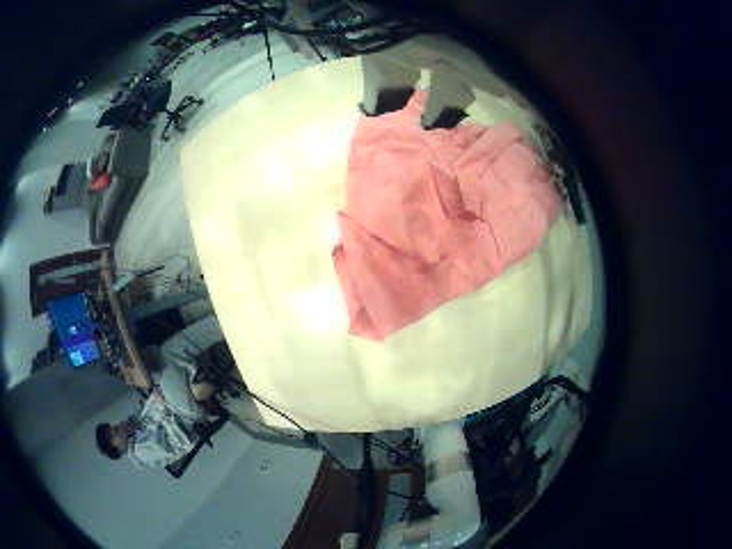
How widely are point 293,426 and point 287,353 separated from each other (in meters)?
0.215

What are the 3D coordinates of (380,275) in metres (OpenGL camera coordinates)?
(0.088, 0.031, -0.173)

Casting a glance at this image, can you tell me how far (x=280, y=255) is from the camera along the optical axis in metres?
0.265

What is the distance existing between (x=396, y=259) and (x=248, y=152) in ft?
1.009

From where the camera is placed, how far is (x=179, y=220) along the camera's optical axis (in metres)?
1.374

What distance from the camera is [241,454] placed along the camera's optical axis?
142.2 cm

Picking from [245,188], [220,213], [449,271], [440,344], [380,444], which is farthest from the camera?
[380,444]

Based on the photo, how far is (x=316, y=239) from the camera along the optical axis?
0.781 feet

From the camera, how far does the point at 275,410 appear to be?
351mm

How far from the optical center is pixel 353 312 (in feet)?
0.689

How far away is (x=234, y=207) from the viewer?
0.271m

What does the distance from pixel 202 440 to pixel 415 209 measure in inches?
56.89

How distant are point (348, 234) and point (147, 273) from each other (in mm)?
1526

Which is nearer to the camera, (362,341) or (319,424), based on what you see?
(362,341)

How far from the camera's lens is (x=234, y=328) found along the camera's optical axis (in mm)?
342

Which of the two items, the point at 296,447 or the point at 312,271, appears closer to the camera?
the point at 312,271

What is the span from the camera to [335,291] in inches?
9.80

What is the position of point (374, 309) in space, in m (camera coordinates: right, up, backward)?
(0.081, -0.006, -0.175)

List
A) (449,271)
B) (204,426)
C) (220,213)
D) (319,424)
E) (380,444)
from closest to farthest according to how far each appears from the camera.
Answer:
(449,271) → (220,213) → (319,424) → (380,444) → (204,426)

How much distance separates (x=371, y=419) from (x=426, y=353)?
0.174 metres

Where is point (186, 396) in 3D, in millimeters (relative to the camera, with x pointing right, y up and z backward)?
(-653, -537, -803)

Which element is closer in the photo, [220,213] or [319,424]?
[220,213]

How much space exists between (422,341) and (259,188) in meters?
0.354
